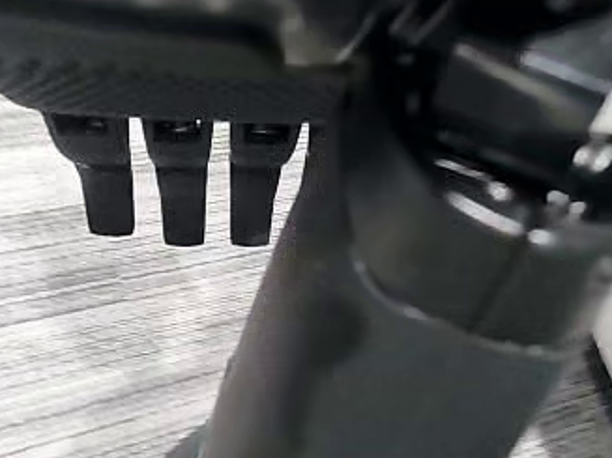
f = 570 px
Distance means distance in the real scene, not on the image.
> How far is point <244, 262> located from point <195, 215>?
That's roughly 16.5 inches.
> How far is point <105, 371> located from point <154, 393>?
That's roughly 1.9 inches.
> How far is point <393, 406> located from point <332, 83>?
That's roughly 1.5 inches.
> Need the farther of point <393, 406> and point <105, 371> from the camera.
Farther: point <105, 371>
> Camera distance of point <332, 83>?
Roughly 2.5 inches from the viewpoint.
